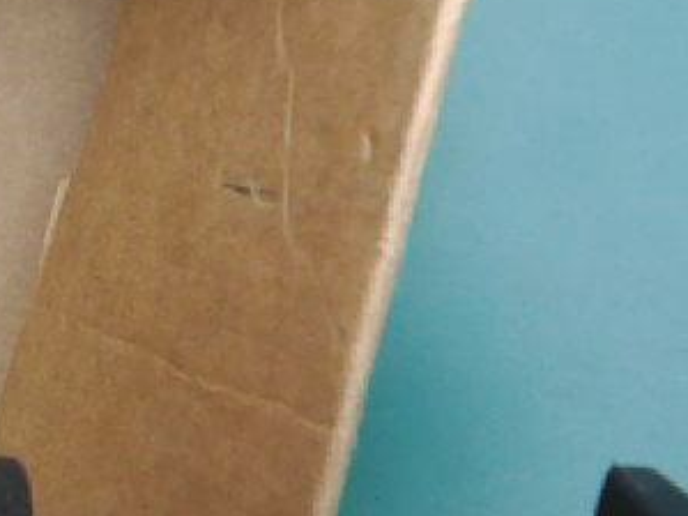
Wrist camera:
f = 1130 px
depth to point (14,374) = 24.4 centimetres.
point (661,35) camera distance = 27.6 centimetres.
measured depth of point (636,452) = 26.8 centimetres.
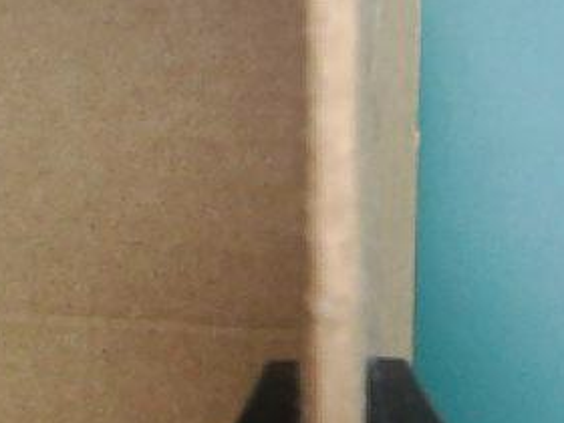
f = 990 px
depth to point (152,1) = 16.4 centimetres.
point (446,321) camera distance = 24.8 centimetres.
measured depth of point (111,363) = 18.0 centimetres.
